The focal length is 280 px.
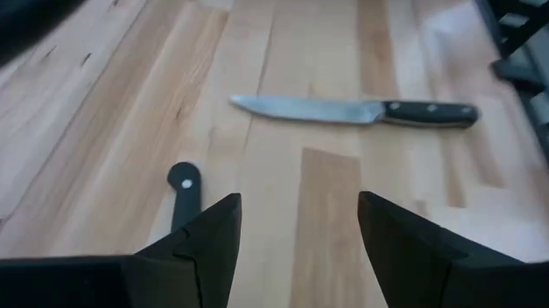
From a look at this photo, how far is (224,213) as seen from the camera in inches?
3.31

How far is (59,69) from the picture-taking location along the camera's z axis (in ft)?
0.703

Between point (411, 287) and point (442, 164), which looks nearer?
point (411, 287)

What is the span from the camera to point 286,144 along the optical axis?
213 millimetres

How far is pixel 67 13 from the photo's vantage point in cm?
24.8

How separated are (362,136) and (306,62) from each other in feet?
0.301

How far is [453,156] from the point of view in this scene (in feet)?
0.774

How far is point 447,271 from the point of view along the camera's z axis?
6.0 centimetres

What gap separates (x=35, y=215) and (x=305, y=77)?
0.705 feet

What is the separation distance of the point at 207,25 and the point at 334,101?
143mm

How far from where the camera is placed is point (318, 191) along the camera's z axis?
0.197 metres

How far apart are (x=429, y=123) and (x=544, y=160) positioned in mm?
116

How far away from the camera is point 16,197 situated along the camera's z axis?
0.531ft

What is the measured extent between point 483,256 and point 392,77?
0.250 meters

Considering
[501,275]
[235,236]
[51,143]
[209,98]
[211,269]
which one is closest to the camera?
[501,275]

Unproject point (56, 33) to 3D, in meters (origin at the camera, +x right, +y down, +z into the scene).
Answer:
(-0.178, -0.098, 0.233)

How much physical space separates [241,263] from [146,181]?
0.257 feet

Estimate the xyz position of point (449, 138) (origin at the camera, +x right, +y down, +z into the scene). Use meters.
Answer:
(0.155, -0.014, 0.247)

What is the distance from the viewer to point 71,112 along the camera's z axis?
7.74 inches

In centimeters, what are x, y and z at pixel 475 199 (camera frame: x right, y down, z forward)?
(15.7, 3.6, 21.6)

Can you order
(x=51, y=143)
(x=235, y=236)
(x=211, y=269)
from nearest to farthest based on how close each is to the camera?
(x=211, y=269)
(x=235, y=236)
(x=51, y=143)

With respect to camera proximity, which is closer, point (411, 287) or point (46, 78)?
point (411, 287)

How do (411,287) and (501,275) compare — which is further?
(411,287)
